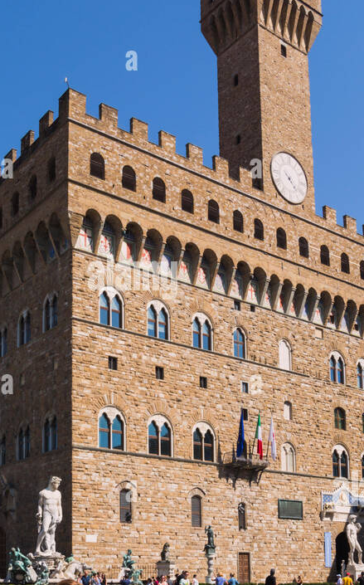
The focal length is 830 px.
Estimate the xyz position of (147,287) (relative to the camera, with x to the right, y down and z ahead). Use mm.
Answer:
(-1440, -201, 34026)

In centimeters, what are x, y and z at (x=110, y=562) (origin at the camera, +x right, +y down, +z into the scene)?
(-257, 974, 2952)

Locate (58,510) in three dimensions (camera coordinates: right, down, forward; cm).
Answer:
(-430, 760, 2843)

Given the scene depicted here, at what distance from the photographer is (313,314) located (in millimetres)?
42173

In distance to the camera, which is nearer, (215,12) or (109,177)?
(109,177)

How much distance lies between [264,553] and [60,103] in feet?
68.4

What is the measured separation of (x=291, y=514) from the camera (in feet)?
124

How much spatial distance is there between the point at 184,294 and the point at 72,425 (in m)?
8.45

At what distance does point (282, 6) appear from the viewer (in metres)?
43.9

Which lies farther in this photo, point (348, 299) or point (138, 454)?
point (348, 299)

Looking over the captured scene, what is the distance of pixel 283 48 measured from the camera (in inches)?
1735

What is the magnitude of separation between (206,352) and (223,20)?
18.9m

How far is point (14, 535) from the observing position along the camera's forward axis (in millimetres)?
32947

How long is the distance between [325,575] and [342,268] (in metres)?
15.6

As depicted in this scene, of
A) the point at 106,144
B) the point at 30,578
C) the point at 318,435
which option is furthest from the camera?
the point at 318,435

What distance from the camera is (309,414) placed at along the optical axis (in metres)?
40.4

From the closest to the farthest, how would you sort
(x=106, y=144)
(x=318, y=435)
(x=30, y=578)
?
(x=30, y=578) → (x=106, y=144) → (x=318, y=435)

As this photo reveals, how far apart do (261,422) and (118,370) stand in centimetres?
872

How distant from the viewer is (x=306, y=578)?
125 feet

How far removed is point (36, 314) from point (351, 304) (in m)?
18.1

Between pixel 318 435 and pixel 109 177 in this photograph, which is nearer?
pixel 109 177

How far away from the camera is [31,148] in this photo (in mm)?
35183

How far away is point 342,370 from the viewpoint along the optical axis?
43415 mm
